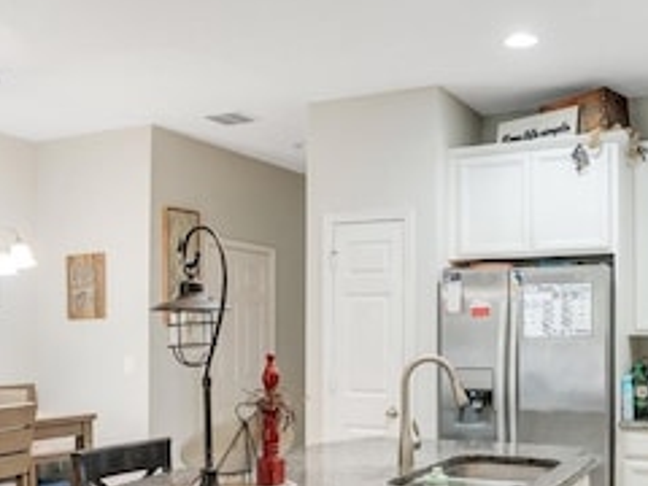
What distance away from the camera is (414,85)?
4708mm

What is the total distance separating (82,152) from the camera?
6.05 m

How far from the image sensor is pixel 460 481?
258 centimetres

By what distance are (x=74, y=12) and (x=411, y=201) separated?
1.97 metres

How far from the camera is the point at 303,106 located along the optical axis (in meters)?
5.23

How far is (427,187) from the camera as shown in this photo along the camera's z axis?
465 centimetres

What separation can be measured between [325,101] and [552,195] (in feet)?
4.86

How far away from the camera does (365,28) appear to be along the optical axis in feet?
12.6

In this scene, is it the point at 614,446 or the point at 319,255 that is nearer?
the point at 614,446

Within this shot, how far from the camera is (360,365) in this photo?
15.7ft

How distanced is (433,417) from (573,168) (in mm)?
1546

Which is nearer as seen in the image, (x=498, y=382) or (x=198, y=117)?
(x=498, y=382)

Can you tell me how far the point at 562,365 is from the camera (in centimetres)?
418

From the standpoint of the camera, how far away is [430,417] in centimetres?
449

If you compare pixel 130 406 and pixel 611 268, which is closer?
pixel 611 268

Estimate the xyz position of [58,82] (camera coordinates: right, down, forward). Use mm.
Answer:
(-1450, -867, 4804)

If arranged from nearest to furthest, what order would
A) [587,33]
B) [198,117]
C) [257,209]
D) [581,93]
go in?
[587,33]
[581,93]
[198,117]
[257,209]

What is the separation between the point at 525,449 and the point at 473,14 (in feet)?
6.20

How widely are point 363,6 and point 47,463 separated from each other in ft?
9.73

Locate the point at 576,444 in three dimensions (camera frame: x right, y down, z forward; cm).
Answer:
(130, 104, 410)

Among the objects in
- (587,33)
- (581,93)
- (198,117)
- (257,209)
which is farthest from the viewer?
(257,209)

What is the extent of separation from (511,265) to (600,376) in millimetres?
779

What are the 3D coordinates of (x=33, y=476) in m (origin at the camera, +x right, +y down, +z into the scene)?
(-1.49, 1.22, 4.32)
